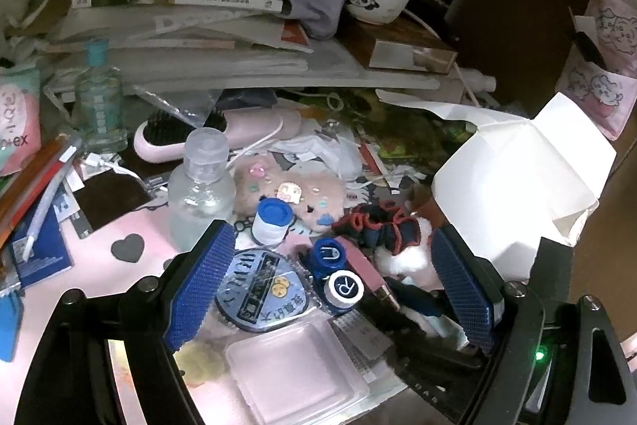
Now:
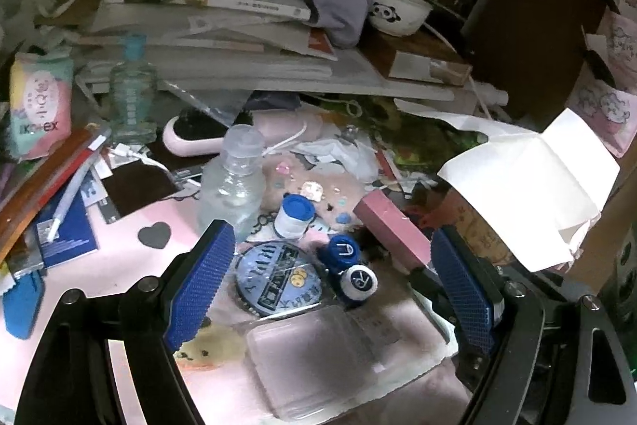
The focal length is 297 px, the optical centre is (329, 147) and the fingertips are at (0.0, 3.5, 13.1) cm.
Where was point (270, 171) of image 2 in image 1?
[243, 174]
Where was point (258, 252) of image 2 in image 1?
[236, 261]
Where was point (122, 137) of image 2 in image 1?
[93, 146]
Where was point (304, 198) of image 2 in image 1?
[281, 201]
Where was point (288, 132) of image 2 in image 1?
[264, 131]
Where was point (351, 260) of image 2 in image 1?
[337, 265]
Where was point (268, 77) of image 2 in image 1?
[240, 74]
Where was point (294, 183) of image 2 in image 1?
[270, 185]
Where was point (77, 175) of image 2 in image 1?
[49, 189]
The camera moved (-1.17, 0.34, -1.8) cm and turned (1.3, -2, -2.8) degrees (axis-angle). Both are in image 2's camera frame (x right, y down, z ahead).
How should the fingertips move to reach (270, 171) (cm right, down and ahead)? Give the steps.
Match in image 1: (243, 174)
Lens distortion: too large to triangulate
Estimated depth ≈ 26.7 cm
Right of the camera = (x − centre x) × depth / focal length = (270 − 329) × 26.7 / 297 = -5.3 cm
Down from the camera = (y − centre y) × depth / focal length = (171 − 147) × 26.7 / 297 = 2.2 cm
Offset = (right, down, depth) − fingertips = (-5.3, 2.2, 26.7) − (0.0, 3.5, 13.1) = (-5.3, -1.3, 13.6) cm
If I closed now, would that point be between the fingertips? no
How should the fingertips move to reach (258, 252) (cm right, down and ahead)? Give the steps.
Match in image 1: (236, 261)
Lens distortion: too large to triangulate
Estimated depth ≈ 22.1 cm
Right of the camera ≈ -5.6 cm
Down from the camera ≈ 8.3 cm
Offset = (right, down, depth) − fingertips = (-5.6, 8.3, 22.1) − (0.0, 3.5, 13.1) = (-5.6, 4.8, 9.0) cm
If I closed now, would that point be between the fingertips? no
